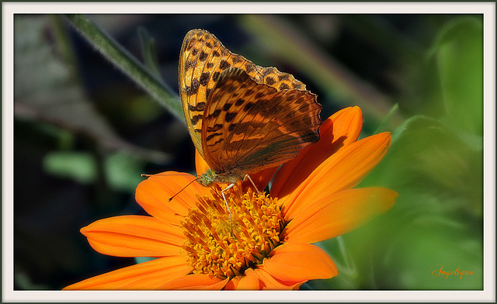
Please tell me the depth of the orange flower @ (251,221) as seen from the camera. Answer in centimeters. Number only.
17.1
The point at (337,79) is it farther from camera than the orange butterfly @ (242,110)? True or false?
True.
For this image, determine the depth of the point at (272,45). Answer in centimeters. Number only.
24.8
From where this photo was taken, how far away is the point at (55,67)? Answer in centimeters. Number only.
23.9
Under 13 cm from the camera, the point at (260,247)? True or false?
False.
